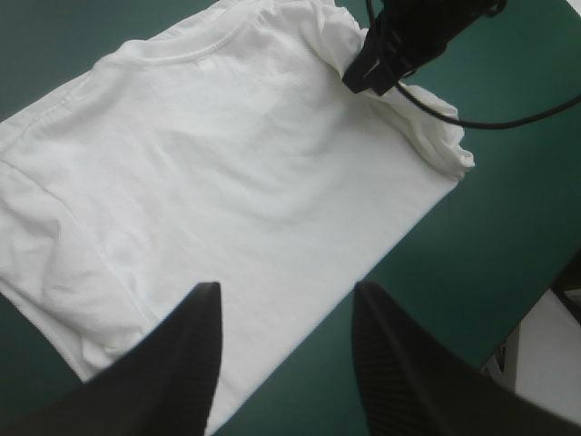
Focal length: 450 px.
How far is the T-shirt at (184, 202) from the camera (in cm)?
41.6
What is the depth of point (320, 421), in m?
0.368
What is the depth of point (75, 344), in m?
0.337
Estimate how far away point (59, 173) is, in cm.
37.3
